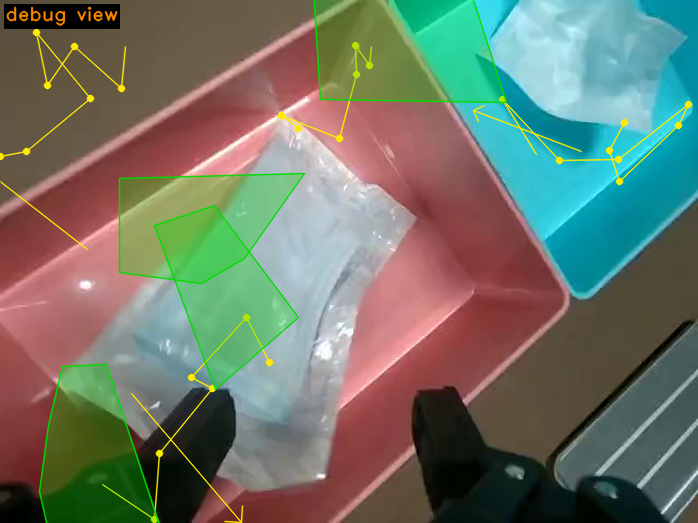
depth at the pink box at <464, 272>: 37.0 centimeters
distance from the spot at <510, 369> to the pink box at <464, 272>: 10.3 centimeters
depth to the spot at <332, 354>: 33.4 centimeters
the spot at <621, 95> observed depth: 37.1 centimeters
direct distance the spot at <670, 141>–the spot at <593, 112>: 12.1 centimeters
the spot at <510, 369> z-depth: 38.6 centimeters
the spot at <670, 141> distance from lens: 42.0 centimeters
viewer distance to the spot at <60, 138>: 29.3 centimeters
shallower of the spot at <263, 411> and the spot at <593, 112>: the spot at <263, 411>
